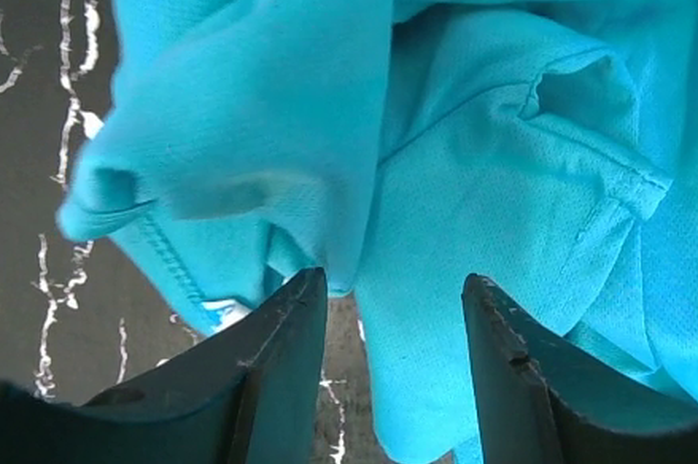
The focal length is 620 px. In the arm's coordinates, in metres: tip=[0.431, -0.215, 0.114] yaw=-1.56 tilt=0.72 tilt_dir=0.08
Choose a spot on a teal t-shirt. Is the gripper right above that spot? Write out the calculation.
Teal t-shirt: pixel (449, 64)
Spot straight below the gripper: (402, 261)
Offset right in the image ≈ 0.012 m
Offset up in the image ≈ 0.057 m
Image right, in the arm's axes = (cos(yaw), sin(yaw)) = (cos(-1.56), sin(-1.56)) = (0.011, -1.000)
Image up, in the arm's axes = (-sin(yaw), cos(yaw)) = (1.000, 0.011)
Move = offset right · image right + offset up · image up = 0.012 · (0.011, -1.000) + 0.057 · (1.000, 0.011) = (0.057, -0.011) m
New position = tip + move = (0.431, -0.215) + (0.057, -0.011) = (0.488, -0.226) m
Distance to move = √(0.057² + (-0.011)²) = 0.058 m
Lined up (within 0.02 m)? 0.058 ≥ 0.02, so no
